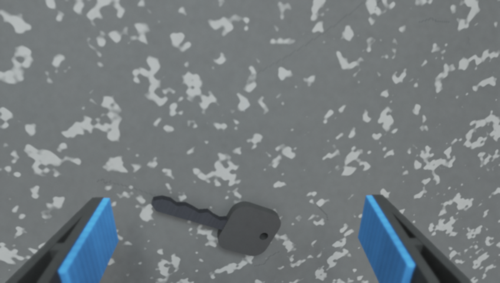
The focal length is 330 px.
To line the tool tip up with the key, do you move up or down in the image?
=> Down
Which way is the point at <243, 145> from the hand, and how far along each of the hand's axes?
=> Right: 2 millimeters, up: 7 millimeters and forward: 37 millimeters
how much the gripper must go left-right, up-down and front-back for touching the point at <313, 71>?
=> Right: 29 millimeters, up: 35 millimeters and forward: 42 millimeters
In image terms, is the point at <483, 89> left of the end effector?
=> No
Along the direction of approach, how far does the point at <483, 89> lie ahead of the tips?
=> Approx. 55 millimeters
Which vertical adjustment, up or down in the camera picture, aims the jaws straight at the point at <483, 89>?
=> Up
